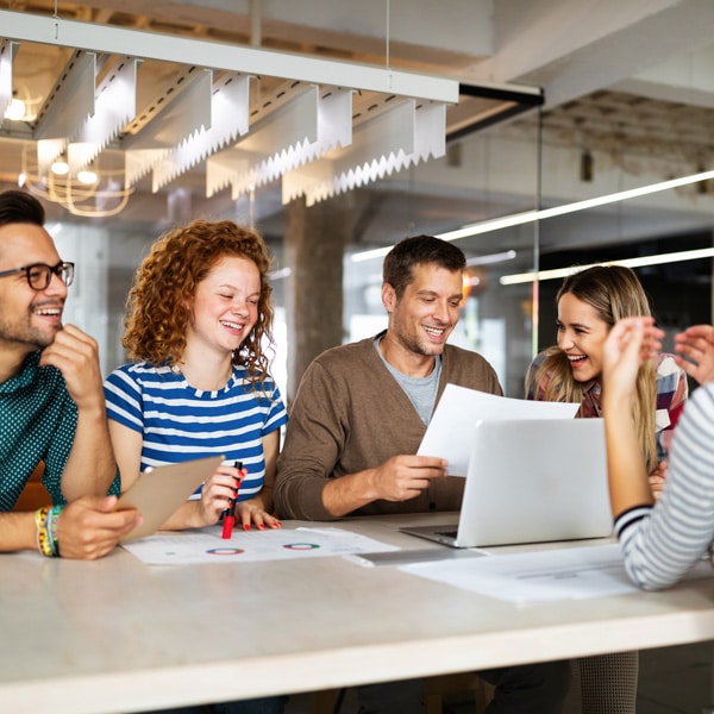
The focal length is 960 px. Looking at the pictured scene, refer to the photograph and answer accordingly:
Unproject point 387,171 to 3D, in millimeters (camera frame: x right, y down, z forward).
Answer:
(97, -594, 3076)

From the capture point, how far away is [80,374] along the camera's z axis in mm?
1774

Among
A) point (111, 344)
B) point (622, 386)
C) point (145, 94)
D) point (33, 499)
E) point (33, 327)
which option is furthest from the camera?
point (111, 344)

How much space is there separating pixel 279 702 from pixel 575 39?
3.57 m

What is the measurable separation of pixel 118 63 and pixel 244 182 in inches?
37.6

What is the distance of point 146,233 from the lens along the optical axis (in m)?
4.84

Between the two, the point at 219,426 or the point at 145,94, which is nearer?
the point at 219,426

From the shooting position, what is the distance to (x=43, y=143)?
357 cm

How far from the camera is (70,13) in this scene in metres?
4.36

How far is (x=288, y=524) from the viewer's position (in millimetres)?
2061

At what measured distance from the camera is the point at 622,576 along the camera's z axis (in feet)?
4.89

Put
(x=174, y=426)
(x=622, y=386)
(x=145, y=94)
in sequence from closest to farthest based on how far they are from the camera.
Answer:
(x=622, y=386)
(x=174, y=426)
(x=145, y=94)

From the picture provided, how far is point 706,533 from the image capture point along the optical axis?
1242 mm

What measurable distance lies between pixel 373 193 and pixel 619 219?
1430 mm

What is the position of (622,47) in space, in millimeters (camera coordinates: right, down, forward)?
(1197, -1395, 4312)

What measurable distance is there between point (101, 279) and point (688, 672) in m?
3.18

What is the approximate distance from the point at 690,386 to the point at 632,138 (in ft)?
4.30

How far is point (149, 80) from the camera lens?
3.85 meters

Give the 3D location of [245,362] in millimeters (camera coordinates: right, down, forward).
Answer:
(-275, 13, 2367)

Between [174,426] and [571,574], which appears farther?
[174,426]

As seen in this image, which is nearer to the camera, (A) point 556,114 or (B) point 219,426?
(B) point 219,426

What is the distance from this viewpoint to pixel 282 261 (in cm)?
531

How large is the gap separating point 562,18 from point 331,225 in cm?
170
